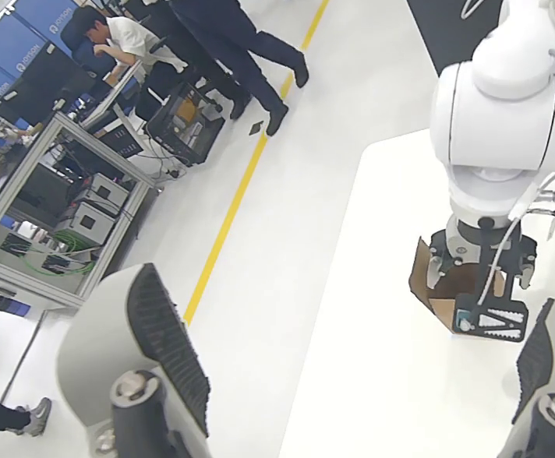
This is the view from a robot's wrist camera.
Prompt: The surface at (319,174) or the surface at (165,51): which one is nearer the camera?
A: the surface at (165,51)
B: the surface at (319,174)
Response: B

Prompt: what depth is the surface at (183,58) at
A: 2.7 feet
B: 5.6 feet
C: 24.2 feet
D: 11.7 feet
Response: D

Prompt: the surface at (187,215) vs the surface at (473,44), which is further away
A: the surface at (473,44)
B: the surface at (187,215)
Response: B

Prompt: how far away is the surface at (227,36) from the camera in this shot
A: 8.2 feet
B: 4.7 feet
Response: A

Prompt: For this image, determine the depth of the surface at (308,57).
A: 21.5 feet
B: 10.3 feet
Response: B

